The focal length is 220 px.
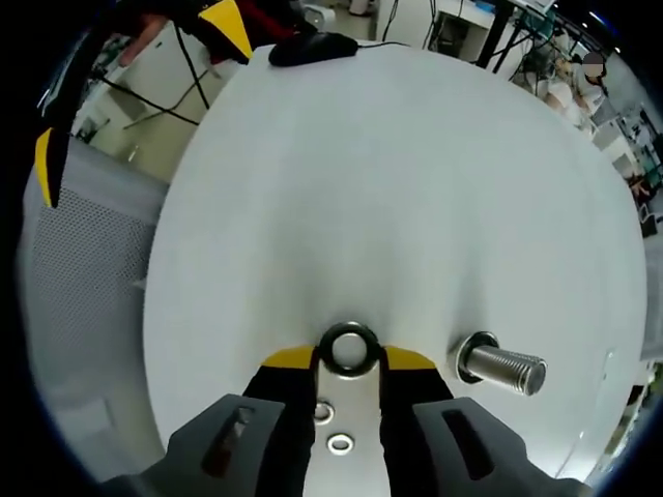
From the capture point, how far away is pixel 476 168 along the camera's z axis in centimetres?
14.8

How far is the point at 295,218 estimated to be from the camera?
140 millimetres

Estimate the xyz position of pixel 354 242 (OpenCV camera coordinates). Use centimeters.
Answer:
(1.0, -0.6, 13.6)

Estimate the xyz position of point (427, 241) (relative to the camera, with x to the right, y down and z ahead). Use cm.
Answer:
(5.7, -0.7, 13.5)

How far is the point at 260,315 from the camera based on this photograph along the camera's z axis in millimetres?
126

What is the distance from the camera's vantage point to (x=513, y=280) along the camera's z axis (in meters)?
0.127

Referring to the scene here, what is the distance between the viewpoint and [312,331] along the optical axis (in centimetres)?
12.4

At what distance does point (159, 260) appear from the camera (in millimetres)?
137

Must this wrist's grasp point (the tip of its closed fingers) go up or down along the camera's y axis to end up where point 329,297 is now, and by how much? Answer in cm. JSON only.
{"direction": "up", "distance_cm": 3.5}

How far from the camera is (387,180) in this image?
0.145 metres

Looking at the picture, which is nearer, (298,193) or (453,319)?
(453,319)

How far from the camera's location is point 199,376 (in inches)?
4.57

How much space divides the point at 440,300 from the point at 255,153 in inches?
6.81

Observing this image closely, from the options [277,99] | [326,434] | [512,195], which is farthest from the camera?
[277,99]

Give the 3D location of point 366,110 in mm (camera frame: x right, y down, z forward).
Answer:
(24, -125, 163)

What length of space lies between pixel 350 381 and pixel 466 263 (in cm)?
10.7

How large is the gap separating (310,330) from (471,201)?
0.479 feet

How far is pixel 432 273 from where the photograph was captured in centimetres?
13.0

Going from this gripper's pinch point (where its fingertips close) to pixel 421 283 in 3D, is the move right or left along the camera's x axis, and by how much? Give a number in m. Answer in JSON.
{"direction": "right", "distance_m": 0.047}

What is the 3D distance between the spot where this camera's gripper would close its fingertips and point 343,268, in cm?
5.3

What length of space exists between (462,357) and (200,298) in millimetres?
174

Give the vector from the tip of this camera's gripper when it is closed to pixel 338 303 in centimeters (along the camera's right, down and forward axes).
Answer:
(-0.4, -3.2, 0.2)

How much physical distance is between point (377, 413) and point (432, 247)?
11.3cm

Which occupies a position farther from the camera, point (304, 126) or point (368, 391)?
point (304, 126)

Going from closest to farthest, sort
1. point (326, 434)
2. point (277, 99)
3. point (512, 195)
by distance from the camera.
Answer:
point (326, 434), point (512, 195), point (277, 99)

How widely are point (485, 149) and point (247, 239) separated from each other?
0.216 meters

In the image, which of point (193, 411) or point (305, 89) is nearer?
point (193, 411)
